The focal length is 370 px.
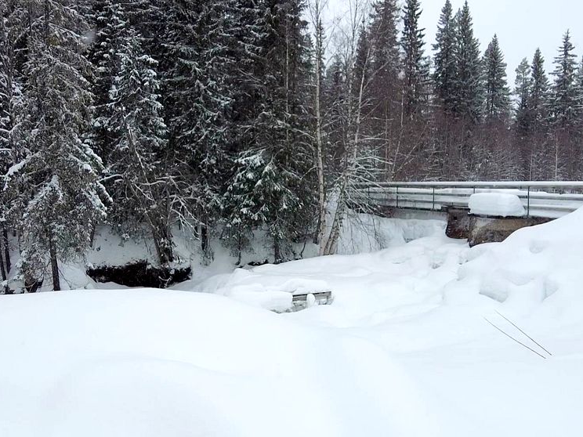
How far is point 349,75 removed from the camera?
1293cm

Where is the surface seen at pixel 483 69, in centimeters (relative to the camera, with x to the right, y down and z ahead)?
(1920, -1494, 3568)

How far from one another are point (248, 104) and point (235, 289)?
10921 mm

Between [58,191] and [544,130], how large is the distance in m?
37.0

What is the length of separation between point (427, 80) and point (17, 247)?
27.3 metres

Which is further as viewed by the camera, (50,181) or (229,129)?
(229,129)

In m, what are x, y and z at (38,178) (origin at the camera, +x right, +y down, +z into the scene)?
(-7.93, -1.27, 12.22)

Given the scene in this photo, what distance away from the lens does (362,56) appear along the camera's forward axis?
42.9ft

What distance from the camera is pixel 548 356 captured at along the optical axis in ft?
10.8

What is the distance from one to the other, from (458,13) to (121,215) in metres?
37.0

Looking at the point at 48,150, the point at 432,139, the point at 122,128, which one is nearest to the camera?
the point at 48,150

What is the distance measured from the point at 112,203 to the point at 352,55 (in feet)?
31.5

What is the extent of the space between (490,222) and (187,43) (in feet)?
43.8

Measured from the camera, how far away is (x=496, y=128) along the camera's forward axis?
98.7 feet

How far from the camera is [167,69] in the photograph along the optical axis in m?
16.4

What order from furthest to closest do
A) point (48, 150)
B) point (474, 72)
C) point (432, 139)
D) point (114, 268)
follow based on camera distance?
1. point (474, 72)
2. point (432, 139)
3. point (114, 268)
4. point (48, 150)

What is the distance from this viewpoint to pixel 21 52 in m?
13.2

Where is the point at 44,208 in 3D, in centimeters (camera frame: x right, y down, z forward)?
(-692, -28, 1092)

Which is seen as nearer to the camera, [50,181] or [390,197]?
[50,181]

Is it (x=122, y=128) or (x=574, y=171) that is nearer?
(x=122, y=128)

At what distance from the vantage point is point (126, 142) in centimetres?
1394

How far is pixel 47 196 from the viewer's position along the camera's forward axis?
1093 cm

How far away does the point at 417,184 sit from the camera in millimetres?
15175
